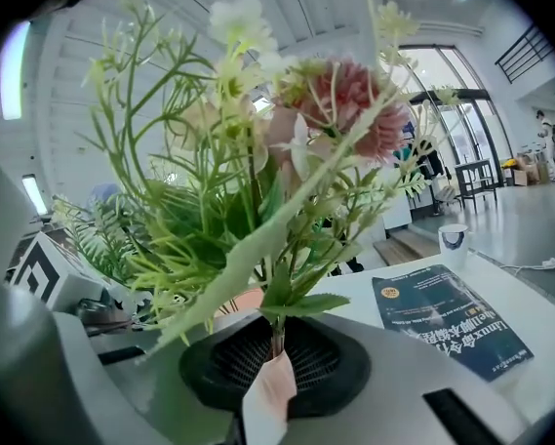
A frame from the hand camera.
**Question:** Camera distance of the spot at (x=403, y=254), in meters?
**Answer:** Somewhere near 1.602 meters.

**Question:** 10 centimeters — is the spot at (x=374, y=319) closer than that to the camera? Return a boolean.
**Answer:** False

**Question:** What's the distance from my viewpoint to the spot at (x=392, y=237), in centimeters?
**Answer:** 220.2 centimeters.

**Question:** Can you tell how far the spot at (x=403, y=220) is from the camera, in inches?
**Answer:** The camera is 85.2 inches from the spot at (x=403, y=220).

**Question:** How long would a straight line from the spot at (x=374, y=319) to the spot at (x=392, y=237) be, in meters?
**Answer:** Looks like 2.760 meters.

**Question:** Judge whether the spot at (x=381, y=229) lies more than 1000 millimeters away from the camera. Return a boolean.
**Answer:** True

